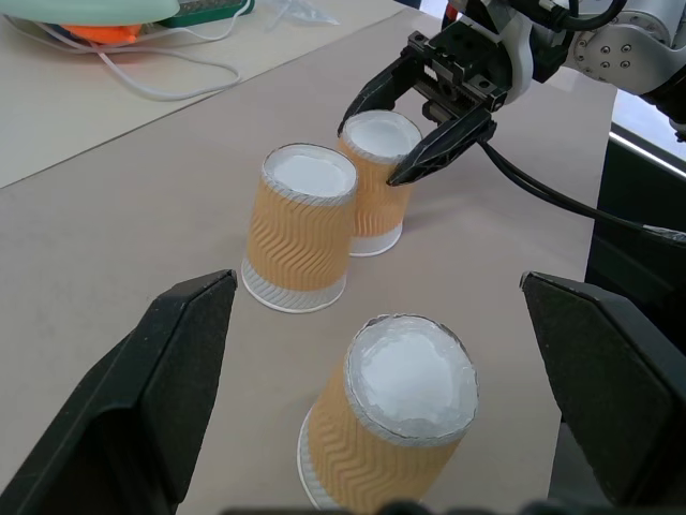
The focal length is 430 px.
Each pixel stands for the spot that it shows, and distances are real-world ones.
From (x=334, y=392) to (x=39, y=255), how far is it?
0.220m

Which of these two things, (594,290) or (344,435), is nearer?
(594,290)

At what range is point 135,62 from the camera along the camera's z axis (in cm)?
45.9

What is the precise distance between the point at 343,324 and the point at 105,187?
0.687 ft

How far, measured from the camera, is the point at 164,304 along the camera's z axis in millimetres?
76

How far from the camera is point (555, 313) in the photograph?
3.41 inches

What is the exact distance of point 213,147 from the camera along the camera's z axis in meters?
0.378

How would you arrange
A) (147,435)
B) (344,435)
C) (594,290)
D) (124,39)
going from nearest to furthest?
(147,435) < (594,290) < (344,435) < (124,39)

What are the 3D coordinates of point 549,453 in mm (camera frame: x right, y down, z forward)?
(116, 108, 235)

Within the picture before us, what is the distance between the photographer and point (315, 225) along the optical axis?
0.742 feet

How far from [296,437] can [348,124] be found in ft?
0.635

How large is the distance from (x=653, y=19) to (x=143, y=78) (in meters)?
0.447

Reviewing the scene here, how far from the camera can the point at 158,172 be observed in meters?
0.340

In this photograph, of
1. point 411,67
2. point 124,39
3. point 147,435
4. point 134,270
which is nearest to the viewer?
point 147,435

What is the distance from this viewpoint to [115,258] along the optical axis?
0.273 m

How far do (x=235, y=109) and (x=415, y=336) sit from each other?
0.349m

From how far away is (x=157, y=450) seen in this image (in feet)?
0.206

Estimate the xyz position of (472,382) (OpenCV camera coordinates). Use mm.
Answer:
(49, 45, 157)

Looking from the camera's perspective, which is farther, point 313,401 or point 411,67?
point 411,67

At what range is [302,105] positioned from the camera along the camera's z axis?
462 millimetres

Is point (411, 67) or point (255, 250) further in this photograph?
point (411, 67)

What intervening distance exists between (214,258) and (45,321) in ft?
0.337

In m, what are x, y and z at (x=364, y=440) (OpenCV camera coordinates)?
(0.008, 0.064, 0.150)
